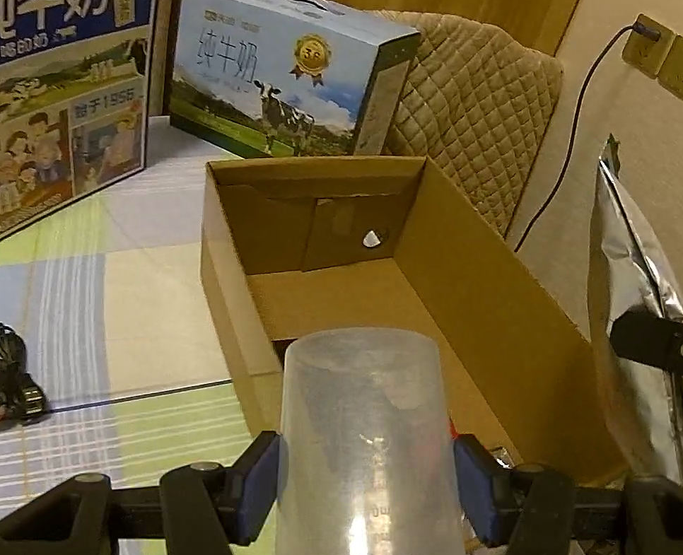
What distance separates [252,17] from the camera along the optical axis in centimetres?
54.5

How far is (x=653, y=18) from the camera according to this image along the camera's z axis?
2.191 ft

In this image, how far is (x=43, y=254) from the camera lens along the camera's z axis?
1.525ft

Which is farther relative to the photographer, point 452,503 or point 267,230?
point 267,230

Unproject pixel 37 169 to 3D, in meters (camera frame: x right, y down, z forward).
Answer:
(-0.304, -0.112, 0.458)

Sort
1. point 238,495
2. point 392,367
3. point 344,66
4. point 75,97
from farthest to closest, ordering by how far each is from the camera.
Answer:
point 344,66, point 75,97, point 392,367, point 238,495

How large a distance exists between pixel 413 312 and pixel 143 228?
289 millimetres

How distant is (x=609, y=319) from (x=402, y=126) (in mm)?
638

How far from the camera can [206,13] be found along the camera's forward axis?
22.26 inches

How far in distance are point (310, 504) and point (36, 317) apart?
389 mm

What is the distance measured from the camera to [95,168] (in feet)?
1.728

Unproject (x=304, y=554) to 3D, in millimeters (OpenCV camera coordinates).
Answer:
(-10, 67, 116)

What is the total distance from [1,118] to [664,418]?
52.7 cm

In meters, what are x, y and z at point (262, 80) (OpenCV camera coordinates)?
(-0.093, -0.230, 0.583)

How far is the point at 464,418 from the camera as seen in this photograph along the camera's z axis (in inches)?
17.07

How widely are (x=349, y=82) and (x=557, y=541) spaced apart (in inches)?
20.90

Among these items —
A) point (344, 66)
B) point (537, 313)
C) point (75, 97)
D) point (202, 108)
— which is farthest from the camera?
point (202, 108)

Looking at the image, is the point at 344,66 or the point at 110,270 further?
the point at 344,66

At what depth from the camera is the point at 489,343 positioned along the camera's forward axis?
1.439 ft

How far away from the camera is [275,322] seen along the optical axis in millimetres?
468

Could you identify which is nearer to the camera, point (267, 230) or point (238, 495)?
point (238, 495)

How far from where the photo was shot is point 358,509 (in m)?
0.119

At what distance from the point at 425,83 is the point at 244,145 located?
0.302 metres
